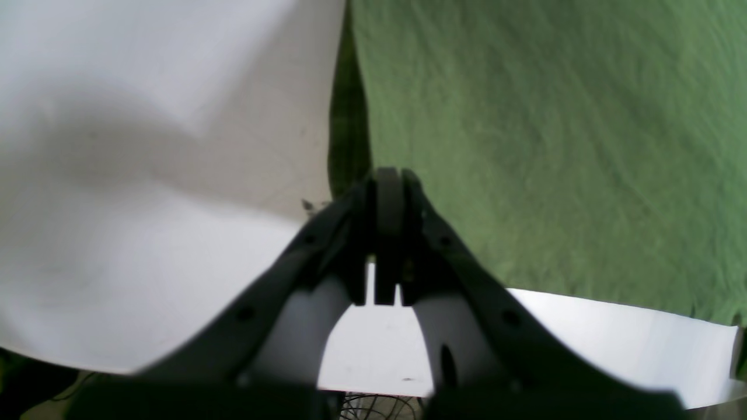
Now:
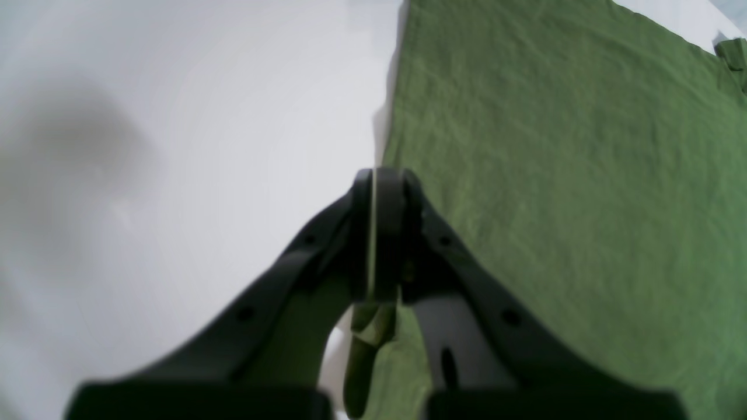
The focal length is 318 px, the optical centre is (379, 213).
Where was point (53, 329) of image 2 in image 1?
out of view
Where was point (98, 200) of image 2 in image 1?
out of view
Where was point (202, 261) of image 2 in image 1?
out of view
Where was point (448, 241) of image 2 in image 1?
on the gripper
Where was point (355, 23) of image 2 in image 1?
out of view
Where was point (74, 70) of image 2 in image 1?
out of view
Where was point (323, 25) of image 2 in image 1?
out of view
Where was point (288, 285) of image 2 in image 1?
on the gripper
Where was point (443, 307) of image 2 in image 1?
on the gripper
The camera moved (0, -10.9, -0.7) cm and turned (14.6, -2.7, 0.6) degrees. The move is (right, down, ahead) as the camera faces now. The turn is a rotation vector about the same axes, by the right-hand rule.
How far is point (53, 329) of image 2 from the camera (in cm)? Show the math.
In image 1: out of view, so can't triangulate
Estimated depth ≈ 16.5 cm
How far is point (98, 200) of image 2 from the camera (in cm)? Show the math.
In image 1: out of view, so can't triangulate
Estimated depth ≈ 18.7 cm
